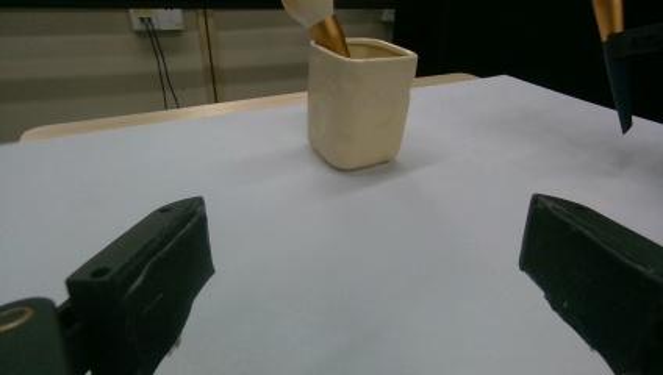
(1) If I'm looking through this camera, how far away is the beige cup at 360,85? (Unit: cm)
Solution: 28.2 cm.
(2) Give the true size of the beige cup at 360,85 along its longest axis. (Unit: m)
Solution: 0.135 m.
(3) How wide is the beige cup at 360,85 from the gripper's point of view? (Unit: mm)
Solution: 94 mm.
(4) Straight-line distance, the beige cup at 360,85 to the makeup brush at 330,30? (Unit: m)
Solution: 0.063 m.
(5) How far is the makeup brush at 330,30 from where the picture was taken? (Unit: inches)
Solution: 11.8 in.
